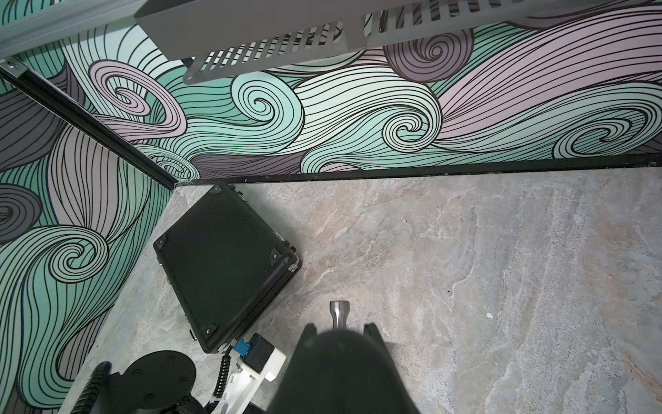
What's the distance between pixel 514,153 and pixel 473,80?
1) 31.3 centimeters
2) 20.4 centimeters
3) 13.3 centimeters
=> 2
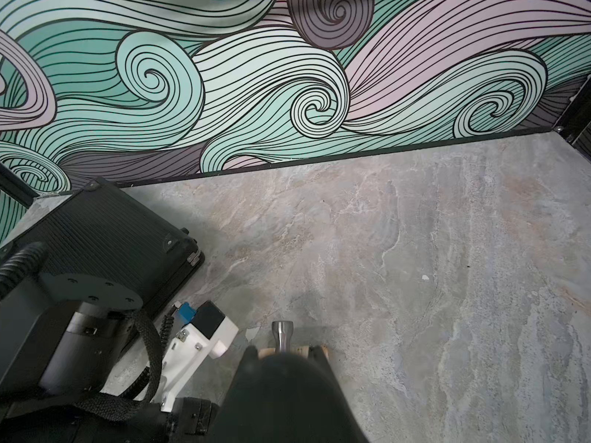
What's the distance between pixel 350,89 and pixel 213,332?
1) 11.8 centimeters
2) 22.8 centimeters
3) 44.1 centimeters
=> 3
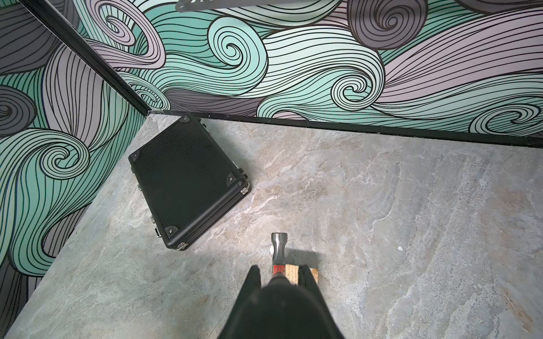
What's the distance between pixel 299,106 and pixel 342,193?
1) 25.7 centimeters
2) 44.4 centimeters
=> 1
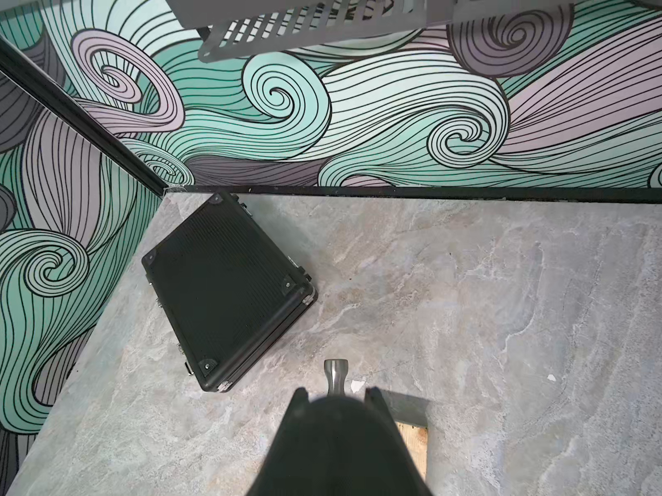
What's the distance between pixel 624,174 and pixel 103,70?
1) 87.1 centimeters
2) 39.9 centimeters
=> 1
